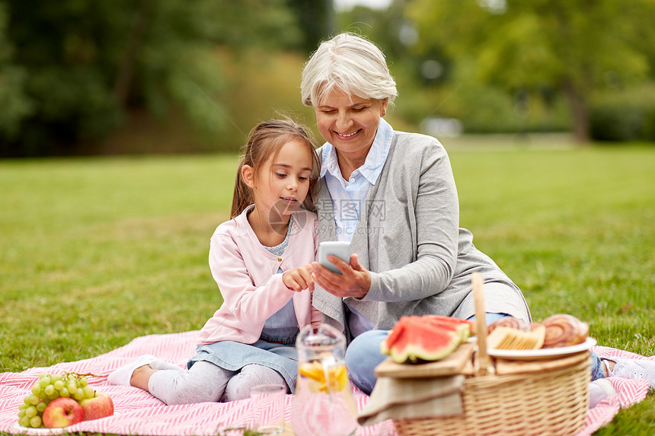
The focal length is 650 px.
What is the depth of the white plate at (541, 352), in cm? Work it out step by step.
Opposite edges: (489, 355), (596, 343)
Real size ≈ 37.4 cm
Apparent size = √((596 − 489)² + (355 − 343)²) = 108 px
Distance from the camera = focal length × real size / apparent size = 650 × 37.4 / 108 = 225.1 cm
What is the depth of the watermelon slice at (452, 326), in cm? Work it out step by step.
Opposite edges: (424, 315), (466, 340)
Real size ≈ 18.2 cm
Apparent size = √((466 − 424)² + (340 − 315)²) = 49 px
Distance from the camera = focal length × real size / apparent size = 650 × 18.2 / 49 = 241.4 cm
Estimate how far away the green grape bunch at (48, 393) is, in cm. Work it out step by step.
Opposite edges: (18, 419), (86, 378)
Real size ≈ 34.4 cm
Apparent size = √((86 − 18)² + (419 − 378)²) = 79 px
Distance from the camera = focal length × real size / apparent size = 650 × 34.4 / 79 = 283.0 cm
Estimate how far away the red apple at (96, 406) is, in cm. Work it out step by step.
Opposite edges: (80, 405), (113, 405)
Real size ≈ 14.8 cm
Apparent size = 113 − 80 = 33 px
Distance from the camera = focal length × real size / apparent size = 650 × 14.8 / 33 = 291.5 cm
